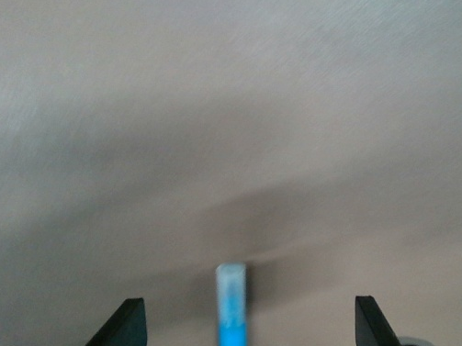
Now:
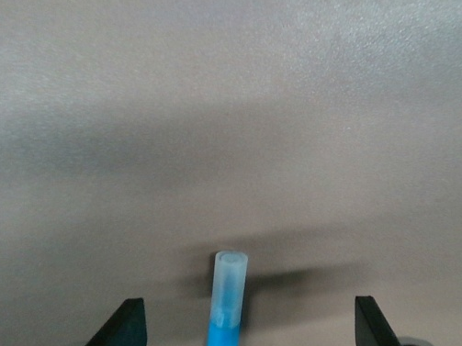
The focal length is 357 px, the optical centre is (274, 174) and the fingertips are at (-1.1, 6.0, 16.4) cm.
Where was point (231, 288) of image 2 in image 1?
[234, 296]
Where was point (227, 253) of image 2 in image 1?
[227, 265]
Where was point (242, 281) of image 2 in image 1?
[243, 287]
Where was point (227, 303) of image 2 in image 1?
[232, 308]
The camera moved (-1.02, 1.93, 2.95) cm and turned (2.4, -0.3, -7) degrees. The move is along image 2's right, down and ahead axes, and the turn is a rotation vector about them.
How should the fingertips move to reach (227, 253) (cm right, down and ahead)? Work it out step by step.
Match in image 1: (227, 265)
Lens distortion: small
Corrected for the turn = (227, 265) rotated by (-2.4, 0.3, 7) degrees = (217, 275)
Disparity in y = 275 - 253 = 22 px
Pixels from centre = 275 - 174 = 101 px
Depth = (focal length * move down - pixels from centre * move ahead) / disparity = (357 * 1.93 - 101 * 2.95) / 22 = (689.01 - 297.95) / 22 = 391.06 / 22 = 17.8 cm
Right of the camera = (x - centre x) * depth / focal length = (227 - 274) * 17.8 / 357 = -2.3 cm
Down from the camera = (y - centre y) * depth / focal length = (253 - 174) * 17.8 / 357 = 3.9 cm
From the fingertips = (right, down, depth) - fingertips = (-2.3, 3.9, 17.8) - (-1.1, 6.0, 16.4) = (-1.2, -2.1, 1.4) cm
Between the fingers? no
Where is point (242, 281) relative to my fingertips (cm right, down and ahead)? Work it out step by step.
Match in image 1: (243, 287)
Lens distortion: small
Corrected for the turn = (243, 287) rotated by (-2.4, 0.3, 7) degrees = (230, 299)
Disparity in y = 299 - 281 = 18 px
Pixels from centre = 299 - 174 = 125 px
Depth = (focal length * move down - pixels from centre * move ahead) / disparity = (357 * 1.93 - 125 * 2.95) / 18 = (689.01 - 368.75) / 18 = 320.26 / 18 = 17.8 cm
Right of the camera = (x - centre x) * depth / focal length = (242 - 274) * 17.8 / 357 = -1.6 cm
Down from the camera = (y - centre y) * depth / focal length = (281 - 174) * 17.8 / 357 = 5.3 cm
From the fingertips = (right, down, depth) - fingertips = (-1.6, 5.3, 17.8) - (-1.1, 6.0, 16.4) = (-0.5, -0.7, 1.4) cm
Between the fingers? maybe
